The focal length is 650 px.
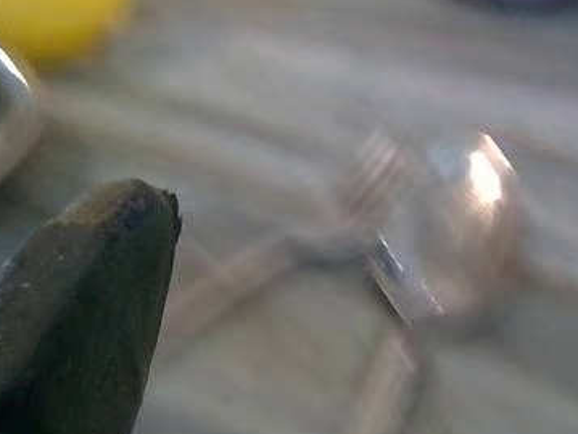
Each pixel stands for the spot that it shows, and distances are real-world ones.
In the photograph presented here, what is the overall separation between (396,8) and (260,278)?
9.66 inches

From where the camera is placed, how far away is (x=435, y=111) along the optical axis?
27.8 cm

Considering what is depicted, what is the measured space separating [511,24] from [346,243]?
227 millimetres

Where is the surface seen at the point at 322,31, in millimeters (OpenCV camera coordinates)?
(19, -104, 352)

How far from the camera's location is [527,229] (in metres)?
0.206

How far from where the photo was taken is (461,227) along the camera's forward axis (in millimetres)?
193

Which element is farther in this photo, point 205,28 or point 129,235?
point 205,28

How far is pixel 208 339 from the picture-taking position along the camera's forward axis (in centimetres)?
17.4

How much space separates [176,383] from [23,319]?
4.07 inches

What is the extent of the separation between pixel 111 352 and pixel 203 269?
0.123 m

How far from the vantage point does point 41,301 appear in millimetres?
66

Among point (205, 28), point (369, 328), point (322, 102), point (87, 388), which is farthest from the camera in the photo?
point (205, 28)

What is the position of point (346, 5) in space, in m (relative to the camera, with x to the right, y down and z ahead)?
(0.035, -0.129, 0.382)

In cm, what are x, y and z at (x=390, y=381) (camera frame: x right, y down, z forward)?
(2.5, 4.1, 15.9)

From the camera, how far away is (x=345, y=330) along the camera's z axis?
0.573ft

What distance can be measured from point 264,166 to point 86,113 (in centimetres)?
8.8

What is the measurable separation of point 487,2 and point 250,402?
0.319 m

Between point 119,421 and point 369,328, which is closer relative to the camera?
point 119,421

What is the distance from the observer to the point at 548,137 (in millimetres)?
256

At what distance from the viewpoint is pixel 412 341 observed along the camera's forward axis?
170mm

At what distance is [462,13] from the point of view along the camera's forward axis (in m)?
0.372

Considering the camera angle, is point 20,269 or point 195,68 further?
point 195,68

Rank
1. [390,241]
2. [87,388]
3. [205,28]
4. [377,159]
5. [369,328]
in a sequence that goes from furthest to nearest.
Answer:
[205,28] > [377,159] > [390,241] > [369,328] > [87,388]
